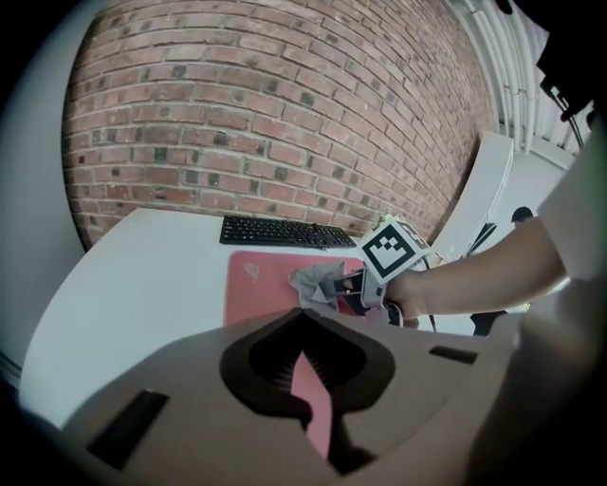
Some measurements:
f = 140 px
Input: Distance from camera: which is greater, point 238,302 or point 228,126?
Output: point 228,126
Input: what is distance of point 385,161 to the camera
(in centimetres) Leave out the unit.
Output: 49.0
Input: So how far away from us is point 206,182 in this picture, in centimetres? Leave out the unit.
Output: 35.3
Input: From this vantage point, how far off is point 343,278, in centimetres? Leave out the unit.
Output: 21.9
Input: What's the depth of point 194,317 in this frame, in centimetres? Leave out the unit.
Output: 16.2
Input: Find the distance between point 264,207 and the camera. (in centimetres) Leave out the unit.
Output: 45.6
